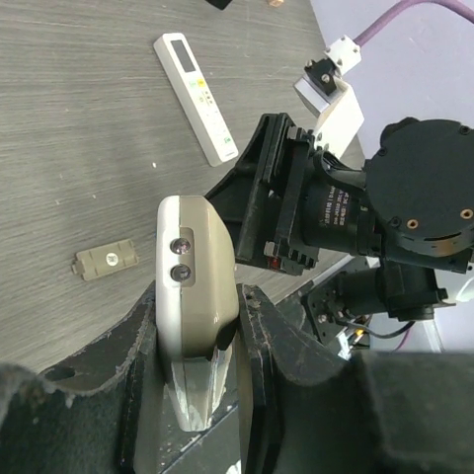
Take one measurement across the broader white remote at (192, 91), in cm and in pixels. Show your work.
True span: about 15.0 cm
Edge pixels: (165, 34), (226, 161)
Span in the image = sqrt((226 - 165)^2 + (161 - 34)^2) = 141 px
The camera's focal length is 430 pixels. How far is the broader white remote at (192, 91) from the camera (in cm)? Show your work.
Distance = focal length * true span / span in the image = 430 * 15.0 / 141 = 45.7 cm
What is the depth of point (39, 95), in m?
0.352
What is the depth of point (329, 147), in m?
0.307
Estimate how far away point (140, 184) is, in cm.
40.7
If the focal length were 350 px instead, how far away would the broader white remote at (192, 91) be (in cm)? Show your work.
Distance = focal length * true span / span in the image = 350 * 15.0 / 141 = 37.2 cm
